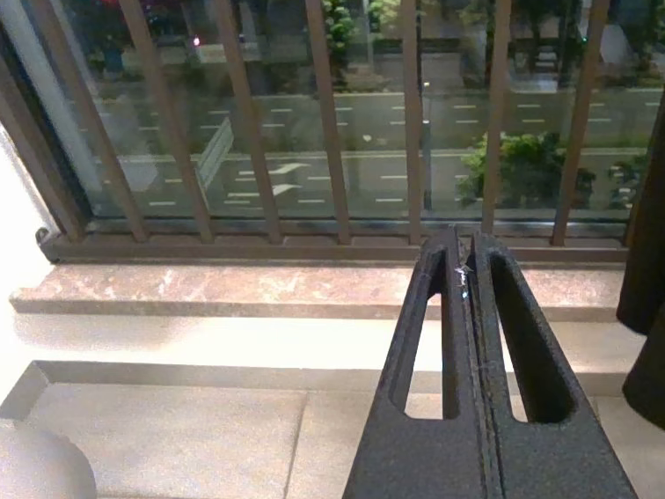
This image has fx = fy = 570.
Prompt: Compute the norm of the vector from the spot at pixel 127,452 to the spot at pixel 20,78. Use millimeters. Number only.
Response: 687

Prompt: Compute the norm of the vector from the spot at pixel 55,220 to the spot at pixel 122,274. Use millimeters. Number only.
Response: 154

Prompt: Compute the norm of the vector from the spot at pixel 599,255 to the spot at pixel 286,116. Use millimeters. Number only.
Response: 572

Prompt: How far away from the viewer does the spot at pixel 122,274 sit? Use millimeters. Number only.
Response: 1127

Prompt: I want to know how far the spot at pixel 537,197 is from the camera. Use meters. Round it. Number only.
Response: 0.96

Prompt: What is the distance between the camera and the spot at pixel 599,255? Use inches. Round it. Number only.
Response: 37

